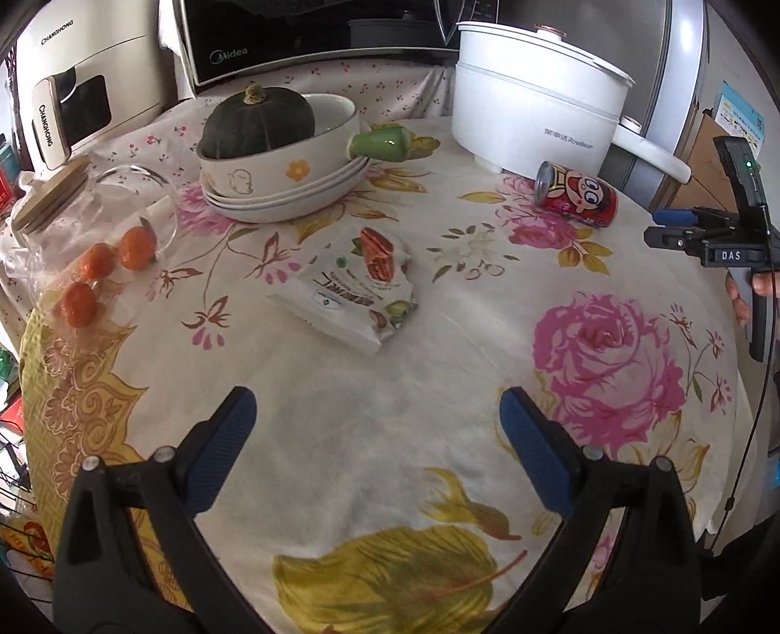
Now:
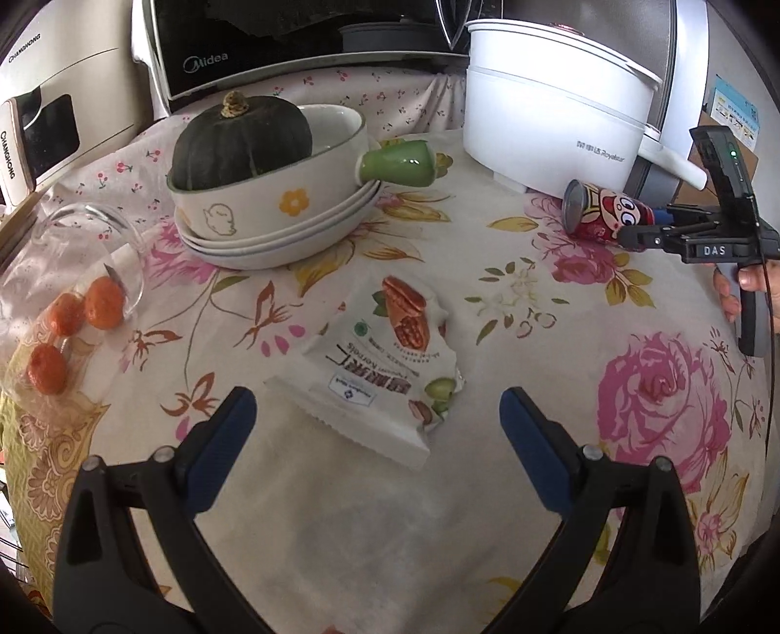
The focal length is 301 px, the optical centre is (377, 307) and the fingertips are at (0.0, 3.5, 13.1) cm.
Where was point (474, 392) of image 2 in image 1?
[425, 315]
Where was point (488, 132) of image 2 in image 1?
[471, 121]
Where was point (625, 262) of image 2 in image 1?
[586, 235]
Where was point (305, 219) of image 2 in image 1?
[305, 183]
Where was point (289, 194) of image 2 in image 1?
[294, 164]
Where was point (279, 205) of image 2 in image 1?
[286, 172]
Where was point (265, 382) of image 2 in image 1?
[267, 296]
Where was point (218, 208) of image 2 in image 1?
[239, 172]
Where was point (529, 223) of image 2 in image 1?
[497, 197]
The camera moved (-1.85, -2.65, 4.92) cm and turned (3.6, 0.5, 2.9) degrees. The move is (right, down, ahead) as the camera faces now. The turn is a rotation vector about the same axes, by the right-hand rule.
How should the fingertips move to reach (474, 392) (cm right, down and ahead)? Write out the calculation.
Same point in image 1: (425, 315)
Lens distortion: too large to triangulate
Depth ≈ 13.7 cm
Right of the camera ≈ 4.8 cm
Down from the camera ≈ 4.1 cm
From the fingertips = (right, down, depth) − fingertips = (4.8, 4.1, 13.7) − (0.0, 3.5, 13.1) = (4.8, 0.6, 0.6) cm
Would the fingertips close on that exact spot? maybe
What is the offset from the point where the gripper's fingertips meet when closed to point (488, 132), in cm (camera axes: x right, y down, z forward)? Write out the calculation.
Same point in image 1: (471, 121)
Lens distortion: too large to triangulate
Depth ≈ 25.1 cm
Right of the camera ≈ 11.3 cm
Down from the camera ≈ -17.6 cm
From the fingertips = (right, down, depth) − fingertips = (11.3, -17.6, 25.1) − (0.0, 3.5, 13.1) = (11.3, -21.1, 12.0) cm
Would the fingertips close on that exact spot? no
